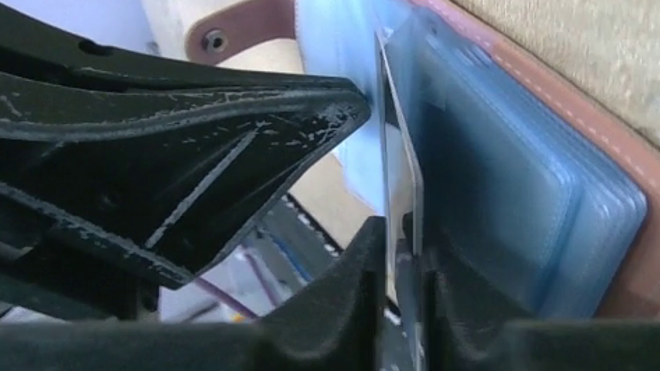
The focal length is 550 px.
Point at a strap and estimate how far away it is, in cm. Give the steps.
Location: (258, 20)
Endpoints: (233, 5), (247, 49)
Span in pixels = sqrt((247 - 233)^2 + (49 - 5)^2) = 46 px
Real span: about 1.9 cm
Distance = focal length * real span / span in pixels = 550 * 1.9 / 46 = 22.7 cm
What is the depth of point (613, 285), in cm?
11.0
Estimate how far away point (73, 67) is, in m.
0.145
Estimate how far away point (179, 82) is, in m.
0.156
